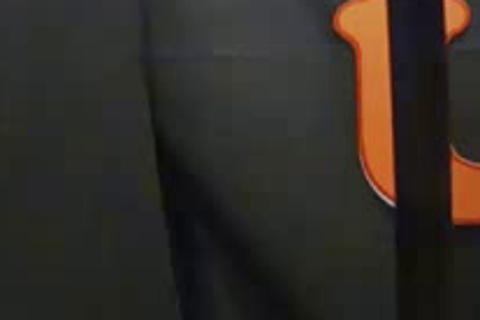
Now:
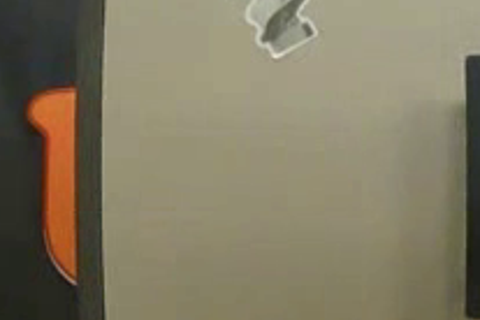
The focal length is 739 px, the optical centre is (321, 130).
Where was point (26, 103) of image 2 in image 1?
[332, 12]
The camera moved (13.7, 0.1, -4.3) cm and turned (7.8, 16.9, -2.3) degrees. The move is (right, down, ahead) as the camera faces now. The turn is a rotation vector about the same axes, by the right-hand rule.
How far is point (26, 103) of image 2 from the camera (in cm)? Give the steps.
Match in image 1: (332, 12)
Lens distortion: too large to triangulate
Estimated depth ≈ 87.5 cm
